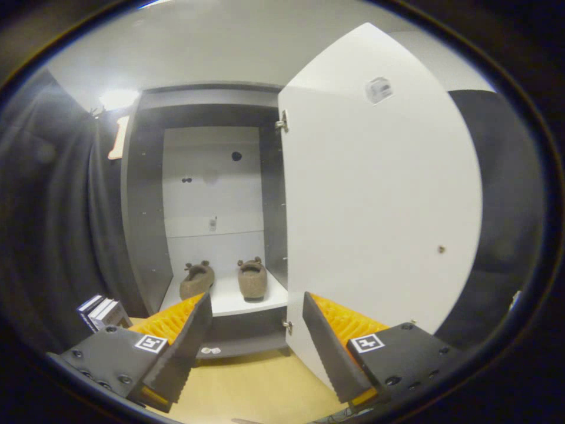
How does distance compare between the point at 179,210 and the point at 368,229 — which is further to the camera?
the point at 179,210

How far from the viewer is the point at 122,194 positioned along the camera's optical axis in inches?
10.54

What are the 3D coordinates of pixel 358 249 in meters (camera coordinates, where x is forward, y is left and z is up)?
(0.237, -0.101, -0.056)

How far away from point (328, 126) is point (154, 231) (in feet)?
1.62

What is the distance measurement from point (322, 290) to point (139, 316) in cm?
102.7

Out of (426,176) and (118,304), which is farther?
(118,304)

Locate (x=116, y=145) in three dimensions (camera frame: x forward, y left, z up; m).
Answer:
(0.661, 0.841, 0.418)

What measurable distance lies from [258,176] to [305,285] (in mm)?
458

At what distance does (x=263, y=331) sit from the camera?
51.7cm

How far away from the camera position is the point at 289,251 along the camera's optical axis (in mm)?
423

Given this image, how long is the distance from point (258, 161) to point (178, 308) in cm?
63.7

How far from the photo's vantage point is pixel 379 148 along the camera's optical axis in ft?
0.61

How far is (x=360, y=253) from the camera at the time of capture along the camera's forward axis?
9.20 inches

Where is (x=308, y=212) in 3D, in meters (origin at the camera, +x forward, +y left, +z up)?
(0.345, -0.046, -0.002)

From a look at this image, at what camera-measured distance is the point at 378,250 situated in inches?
8.11

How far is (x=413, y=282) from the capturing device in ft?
0.51

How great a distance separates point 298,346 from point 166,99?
31.35 inches

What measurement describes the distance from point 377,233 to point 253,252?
52.6 cm

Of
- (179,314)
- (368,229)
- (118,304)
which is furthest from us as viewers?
(118,304)

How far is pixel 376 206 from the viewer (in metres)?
0.21

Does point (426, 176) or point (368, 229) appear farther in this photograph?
point (368, 229)

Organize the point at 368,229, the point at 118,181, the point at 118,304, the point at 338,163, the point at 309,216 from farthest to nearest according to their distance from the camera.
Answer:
1. the point at 118,181
2. the point at 118,304
3. the point at 309,216
4. the point at 338,163
5. the point at 368,229

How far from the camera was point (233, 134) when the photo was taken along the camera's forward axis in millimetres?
632
